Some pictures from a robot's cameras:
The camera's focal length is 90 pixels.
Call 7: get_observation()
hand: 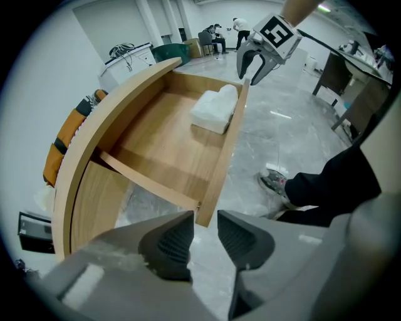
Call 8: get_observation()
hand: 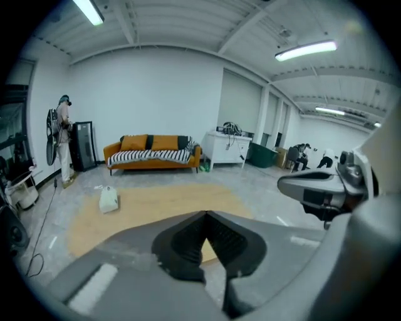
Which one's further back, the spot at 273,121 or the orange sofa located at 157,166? The spot at 273,121 is the more distant one.
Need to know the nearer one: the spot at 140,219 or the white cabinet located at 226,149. The spot at 140,219 sits closer.
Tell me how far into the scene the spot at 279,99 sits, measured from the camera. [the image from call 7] That's 66.8 cm.
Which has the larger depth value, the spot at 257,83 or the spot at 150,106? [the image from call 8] My answer is the spot at 257,83.
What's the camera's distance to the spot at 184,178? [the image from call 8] Estimated at 160.1 cm.
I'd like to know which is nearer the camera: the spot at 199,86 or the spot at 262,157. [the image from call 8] Should be the spot at 199,86.
